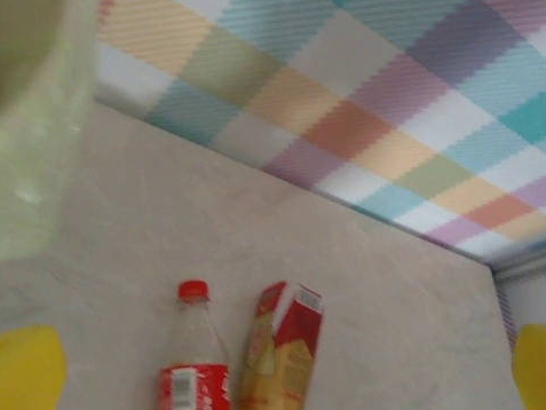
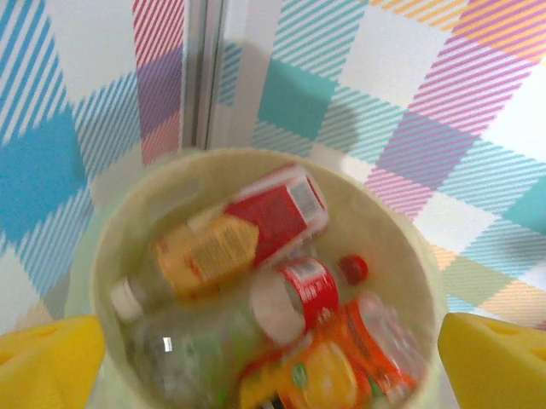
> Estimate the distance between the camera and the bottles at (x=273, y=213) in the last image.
about 26.1 centimeters
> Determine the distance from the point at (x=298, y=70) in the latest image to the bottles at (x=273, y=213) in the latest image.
about 22.6 centimeters
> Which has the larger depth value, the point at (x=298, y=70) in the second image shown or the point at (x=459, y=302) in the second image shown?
the point at (x=459, y=302) in the second image shown
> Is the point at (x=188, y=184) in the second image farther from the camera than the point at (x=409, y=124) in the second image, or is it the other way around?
the point at (x=409, y=124) in the second image
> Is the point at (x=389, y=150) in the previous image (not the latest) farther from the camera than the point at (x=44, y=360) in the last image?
yes
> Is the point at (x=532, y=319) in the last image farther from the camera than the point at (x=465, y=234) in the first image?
no
